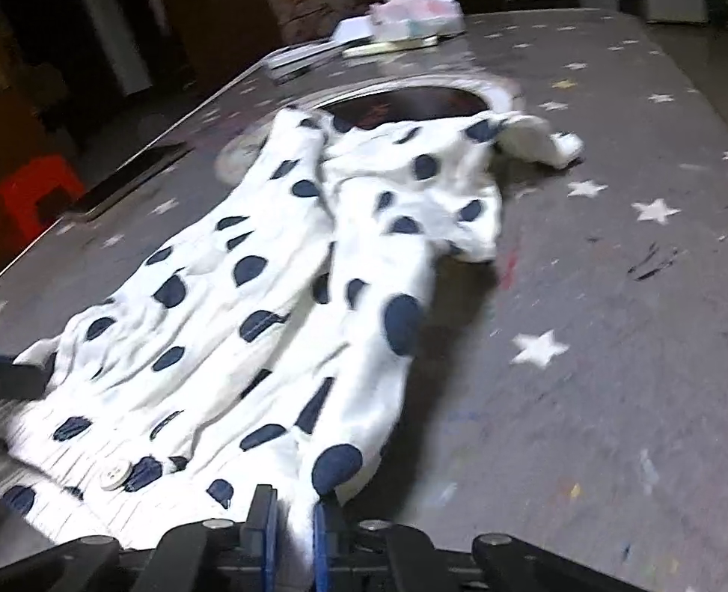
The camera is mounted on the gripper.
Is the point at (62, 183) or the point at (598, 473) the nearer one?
the point at (598, 473)
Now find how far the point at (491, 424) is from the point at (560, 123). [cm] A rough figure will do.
33 cm
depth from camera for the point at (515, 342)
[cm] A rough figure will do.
25 cm
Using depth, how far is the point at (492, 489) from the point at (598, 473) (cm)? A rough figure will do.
4 cm
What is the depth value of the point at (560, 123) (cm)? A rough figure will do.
45 cm
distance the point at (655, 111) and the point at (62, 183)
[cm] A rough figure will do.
202 cm
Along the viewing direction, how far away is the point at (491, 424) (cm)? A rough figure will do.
21 cm
